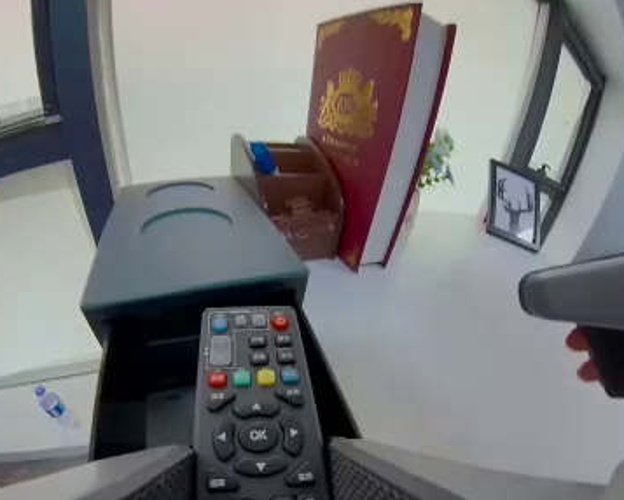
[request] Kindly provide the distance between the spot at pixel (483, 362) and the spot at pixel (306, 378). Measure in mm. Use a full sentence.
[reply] The direct distance between the spot at pixel (483, 362) and the spot at pixel (306, 378) works out to 216mm.
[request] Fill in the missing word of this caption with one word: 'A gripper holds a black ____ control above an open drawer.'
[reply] Remote
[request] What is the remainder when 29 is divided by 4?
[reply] The remainder is 1
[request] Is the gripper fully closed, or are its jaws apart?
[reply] The gripper is open, with its jaws apart around the remote.
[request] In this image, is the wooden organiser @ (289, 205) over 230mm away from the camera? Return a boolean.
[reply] True
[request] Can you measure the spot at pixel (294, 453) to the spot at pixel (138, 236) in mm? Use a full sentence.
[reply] The spot at pixel (294, 453) and the spot at pixel (138, 236) are 195mm apart.
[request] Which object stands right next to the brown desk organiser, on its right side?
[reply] The big dark red book
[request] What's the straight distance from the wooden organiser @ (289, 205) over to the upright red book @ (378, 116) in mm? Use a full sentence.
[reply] Going straight from the wooden organiser @ (289, 205) to the upright red book @ (378, 116) covers 126mm.
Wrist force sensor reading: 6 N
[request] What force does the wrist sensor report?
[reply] The wrist sensor reports a force of 6 N.
